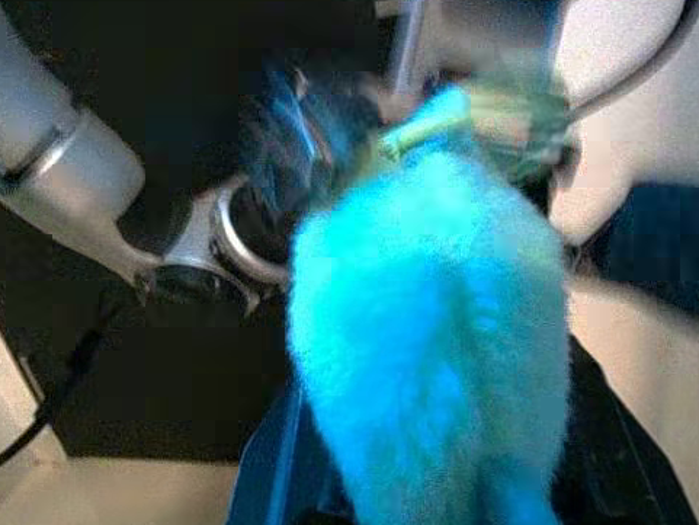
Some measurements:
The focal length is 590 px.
Operator: Compute the depth of the spot at <496, 265> in camera coordinates.
A: 6.4 cm
B: 4.3 cm
Robot: A
Operator: How long would a straight line from the spot at <230, 278> to the spot at <385, 390> be?
A: 25.7 cm
B: 52.8 cm
Robot: A
Operator: Depth of the spot at <602, 469> from the viewer?
A: 10.8 cm
B: 16.9 cm
C: 4.4 cm
D: 6.9 cm
Robot: D
Operator: The spot at <560, 15> to the spot at <602, 469>, how far?
A: 13.8 cm
B: 22.4 cm
C: 36.3 cm
D: 58.7 cm
Robot: A
Operator: What depth would a depth sensor at the camera report for the spot at <230, 278>?
A: 150.9 cm
B: 31.1 cm
C: 89.1 cm
D: 52.6 cm
Robot: B
Operator: Does the spot at <560, 15> fall at a range of less than 7 cm from the camera?
A: No
B: Yes
Robot: A
